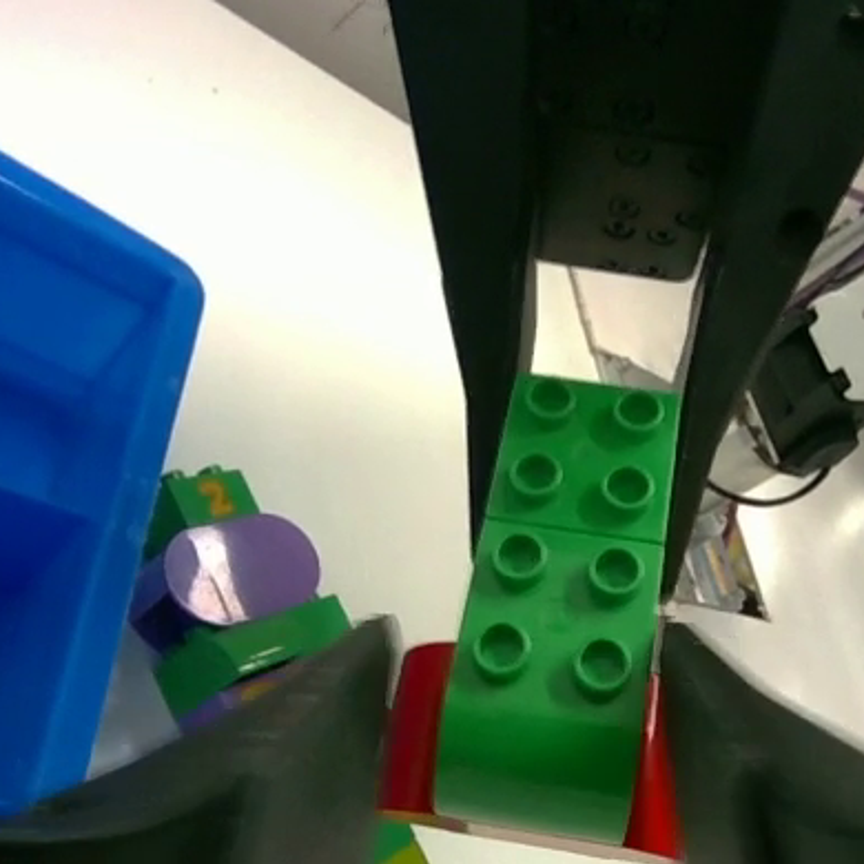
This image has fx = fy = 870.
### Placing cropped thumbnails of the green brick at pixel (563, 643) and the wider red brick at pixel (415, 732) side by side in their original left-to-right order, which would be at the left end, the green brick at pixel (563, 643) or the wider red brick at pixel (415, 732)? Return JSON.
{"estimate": "the wider red brick"}

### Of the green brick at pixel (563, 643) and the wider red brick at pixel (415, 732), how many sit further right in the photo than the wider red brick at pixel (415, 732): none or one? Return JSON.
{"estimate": "one"}

